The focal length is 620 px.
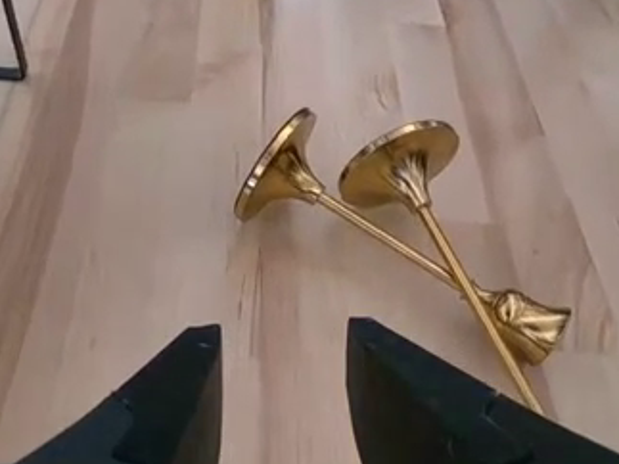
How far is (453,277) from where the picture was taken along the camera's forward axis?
1.009 ft

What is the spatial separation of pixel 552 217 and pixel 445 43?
0.163 m

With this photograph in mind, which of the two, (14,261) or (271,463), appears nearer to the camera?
(271,463)

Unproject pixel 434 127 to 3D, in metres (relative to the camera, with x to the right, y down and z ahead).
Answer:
(0.059, -0.051, 0.313)

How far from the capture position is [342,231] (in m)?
0.344

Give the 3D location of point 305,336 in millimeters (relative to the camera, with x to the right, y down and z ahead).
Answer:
(-3, 50, 301)

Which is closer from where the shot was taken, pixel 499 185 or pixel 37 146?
pixel 37 146

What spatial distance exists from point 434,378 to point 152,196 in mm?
279

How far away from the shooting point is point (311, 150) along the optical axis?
0.379 meters

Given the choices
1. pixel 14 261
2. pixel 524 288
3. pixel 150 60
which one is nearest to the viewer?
pixel 14 261

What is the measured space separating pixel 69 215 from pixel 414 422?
28.4cm

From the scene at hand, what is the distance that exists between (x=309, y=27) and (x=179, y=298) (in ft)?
0.808

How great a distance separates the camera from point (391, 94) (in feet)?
1.384

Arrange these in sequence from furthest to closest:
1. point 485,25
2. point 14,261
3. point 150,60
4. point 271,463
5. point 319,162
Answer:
point 485,25 → point 150,60 → point 319,162 → point 14,261 → point 271,463

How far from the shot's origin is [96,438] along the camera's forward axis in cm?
6.3

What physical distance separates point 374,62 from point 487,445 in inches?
15.82

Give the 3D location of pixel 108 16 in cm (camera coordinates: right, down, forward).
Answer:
(-14.4, -15.5, 43.2)

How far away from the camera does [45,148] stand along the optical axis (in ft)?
1.138

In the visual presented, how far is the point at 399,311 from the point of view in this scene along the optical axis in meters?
0.319

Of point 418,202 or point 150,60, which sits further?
point 150,60

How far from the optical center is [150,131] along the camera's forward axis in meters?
0.368

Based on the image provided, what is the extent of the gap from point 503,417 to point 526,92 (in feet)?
1.346

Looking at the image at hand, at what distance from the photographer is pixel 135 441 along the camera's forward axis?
0.062m
